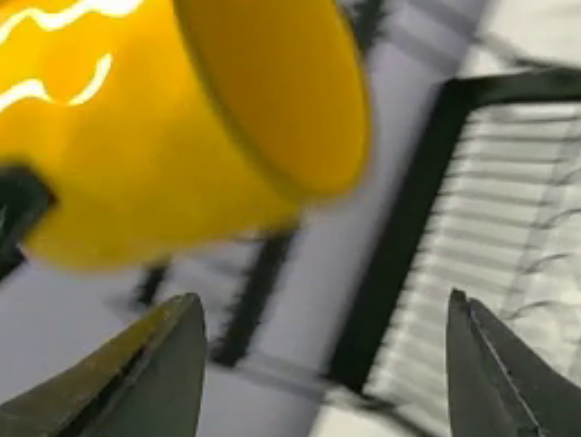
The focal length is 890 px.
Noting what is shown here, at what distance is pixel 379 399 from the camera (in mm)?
760

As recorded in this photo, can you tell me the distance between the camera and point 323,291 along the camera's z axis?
91.1cm

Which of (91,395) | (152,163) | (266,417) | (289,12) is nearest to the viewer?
(91,395)

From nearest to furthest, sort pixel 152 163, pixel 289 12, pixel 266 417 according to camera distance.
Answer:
pixel 152 163, pixel 289 12, pixel 266 417

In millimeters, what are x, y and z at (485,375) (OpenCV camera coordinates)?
(23, 19, 104)

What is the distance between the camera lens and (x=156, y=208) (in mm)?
215

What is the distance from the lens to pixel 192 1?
0.229m

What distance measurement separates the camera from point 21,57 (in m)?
0.216

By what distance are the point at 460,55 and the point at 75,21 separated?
0.759 m

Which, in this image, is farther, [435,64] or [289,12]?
[435,64]

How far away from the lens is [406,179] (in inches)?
30.22

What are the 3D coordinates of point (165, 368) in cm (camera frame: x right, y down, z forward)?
(-1.7, 2.0, 12.0)

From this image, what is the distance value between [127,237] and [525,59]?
0.580 meters

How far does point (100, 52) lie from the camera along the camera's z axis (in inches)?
7.94

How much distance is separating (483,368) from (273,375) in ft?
2.620

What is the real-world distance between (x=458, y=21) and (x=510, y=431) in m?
0.867

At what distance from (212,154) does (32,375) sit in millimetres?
658

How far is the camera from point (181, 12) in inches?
7.57

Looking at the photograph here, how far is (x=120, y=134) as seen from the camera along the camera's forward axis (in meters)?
0.205

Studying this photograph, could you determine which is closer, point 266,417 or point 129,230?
point 129,230

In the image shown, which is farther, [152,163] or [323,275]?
[323,275]

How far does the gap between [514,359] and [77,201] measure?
0.139 m

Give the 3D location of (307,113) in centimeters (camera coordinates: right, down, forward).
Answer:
(0.5, -2.9, 24.6)
